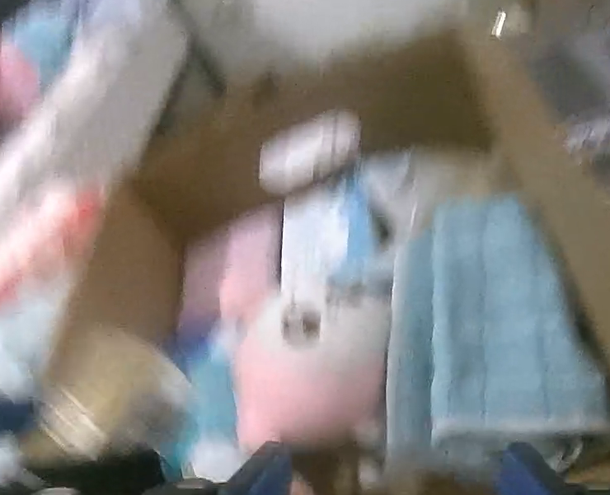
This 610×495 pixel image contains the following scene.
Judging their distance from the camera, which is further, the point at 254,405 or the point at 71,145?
the point at 71,145

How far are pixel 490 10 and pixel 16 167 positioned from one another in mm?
1304

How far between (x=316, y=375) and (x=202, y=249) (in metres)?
0.227

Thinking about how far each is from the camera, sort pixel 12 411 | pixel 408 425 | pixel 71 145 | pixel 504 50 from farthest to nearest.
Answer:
pixel 71 145
pixel 504 50
pixel 408 425
pixel 12 411

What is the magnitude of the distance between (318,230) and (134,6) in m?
1.319

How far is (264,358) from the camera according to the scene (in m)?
0.290

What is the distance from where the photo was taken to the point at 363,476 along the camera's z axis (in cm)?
26.8

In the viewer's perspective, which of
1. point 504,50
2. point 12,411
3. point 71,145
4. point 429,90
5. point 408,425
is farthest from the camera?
point 71,145

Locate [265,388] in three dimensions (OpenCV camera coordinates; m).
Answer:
(-0.019, 0.066, 0.285)

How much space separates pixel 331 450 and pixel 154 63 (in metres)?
1.503

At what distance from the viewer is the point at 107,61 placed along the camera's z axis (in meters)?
1.331

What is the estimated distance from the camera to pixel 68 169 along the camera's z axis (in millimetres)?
1088

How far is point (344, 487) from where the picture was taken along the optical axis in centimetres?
29.4

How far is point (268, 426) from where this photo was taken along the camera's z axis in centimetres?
28.0

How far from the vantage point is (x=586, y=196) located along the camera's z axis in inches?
8.38

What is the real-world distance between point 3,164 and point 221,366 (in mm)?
880

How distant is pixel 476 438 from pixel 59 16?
1798 millimetres

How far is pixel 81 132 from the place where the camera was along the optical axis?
3.814 ft

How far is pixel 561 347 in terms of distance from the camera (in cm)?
26.1

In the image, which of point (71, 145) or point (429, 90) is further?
point (71, 145)

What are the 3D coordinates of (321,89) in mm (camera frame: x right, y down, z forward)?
(10, -109, 415)

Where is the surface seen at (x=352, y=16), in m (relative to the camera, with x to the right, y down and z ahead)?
(0.137, -0.773, 1.945)

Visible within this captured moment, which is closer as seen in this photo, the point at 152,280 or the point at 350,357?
the point at 350,357
